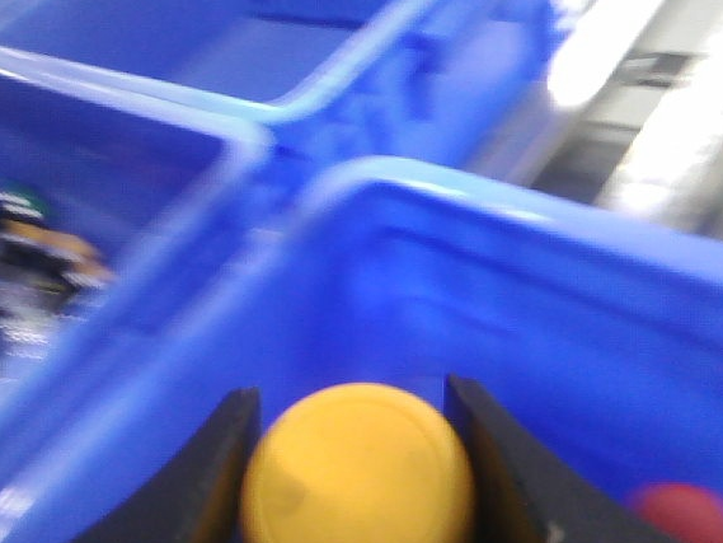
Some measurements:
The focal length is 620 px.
range to the point at x=6, y=43:
0.577 meters.
the point at x=677, y=125 rearward offset from the point at x=285, y=254:
0.222 meters.
the point at x=168, y=469 depth (from camera):
0.085 meters.
the point at x=221, y=115 → the point at x=6, y=43 length:
0.385 meters.
nearer the camera, the point at x=221, y=115 or the point at x=666, y=70:
The point at x=221, y=115.
